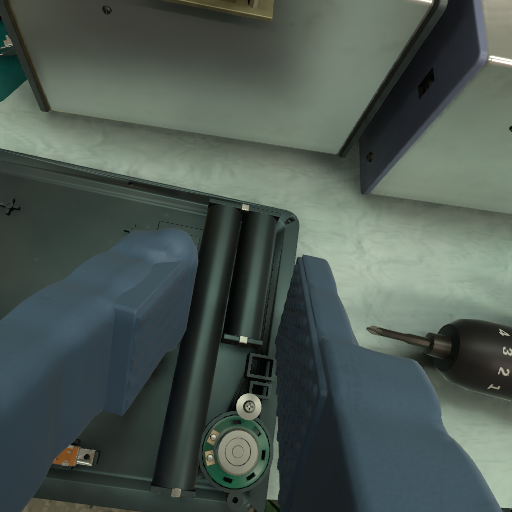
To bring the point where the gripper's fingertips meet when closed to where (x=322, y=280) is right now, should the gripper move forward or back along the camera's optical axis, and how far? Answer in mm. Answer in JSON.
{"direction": "back", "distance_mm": 23}

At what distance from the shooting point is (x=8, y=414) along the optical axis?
0.063 meters

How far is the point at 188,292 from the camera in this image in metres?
0.127

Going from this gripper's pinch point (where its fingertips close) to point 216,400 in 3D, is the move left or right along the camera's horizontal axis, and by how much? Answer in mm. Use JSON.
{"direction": "left", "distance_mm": 23}

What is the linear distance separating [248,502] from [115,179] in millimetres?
132

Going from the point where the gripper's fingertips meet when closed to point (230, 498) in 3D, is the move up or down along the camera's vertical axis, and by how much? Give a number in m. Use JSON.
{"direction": "down", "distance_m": 0.067}

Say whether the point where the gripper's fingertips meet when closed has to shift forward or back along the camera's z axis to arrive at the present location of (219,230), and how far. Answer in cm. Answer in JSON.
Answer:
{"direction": "forward", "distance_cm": 3.2}

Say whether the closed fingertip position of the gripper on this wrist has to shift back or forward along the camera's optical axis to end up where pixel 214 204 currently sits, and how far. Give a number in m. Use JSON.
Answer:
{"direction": "forward", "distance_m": 0.037}

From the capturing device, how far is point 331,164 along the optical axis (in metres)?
0.211

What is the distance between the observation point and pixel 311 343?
3.58 inches

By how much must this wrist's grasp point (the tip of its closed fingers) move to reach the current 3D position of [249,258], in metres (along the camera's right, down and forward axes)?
(-0.012, -0.013, 0.031)

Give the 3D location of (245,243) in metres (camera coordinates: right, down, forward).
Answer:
(-0.004, -0.005, 0.178)

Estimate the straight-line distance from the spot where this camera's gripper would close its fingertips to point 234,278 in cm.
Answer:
3.6

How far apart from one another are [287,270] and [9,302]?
0.105 m

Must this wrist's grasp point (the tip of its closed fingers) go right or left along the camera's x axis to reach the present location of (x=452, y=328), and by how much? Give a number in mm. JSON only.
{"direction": "right", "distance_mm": 64}

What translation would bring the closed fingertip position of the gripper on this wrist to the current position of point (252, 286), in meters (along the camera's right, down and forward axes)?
(-0.010, -0.002, 0.027)

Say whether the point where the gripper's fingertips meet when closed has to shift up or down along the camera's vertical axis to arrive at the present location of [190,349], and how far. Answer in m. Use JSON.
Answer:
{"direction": "down", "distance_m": 0.020}

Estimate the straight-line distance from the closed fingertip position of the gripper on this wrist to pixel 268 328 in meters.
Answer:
0.035

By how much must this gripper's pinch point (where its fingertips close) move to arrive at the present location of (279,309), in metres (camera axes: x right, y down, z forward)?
(0.000, 0.008, 0.034)

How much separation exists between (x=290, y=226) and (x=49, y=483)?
0.128 metres
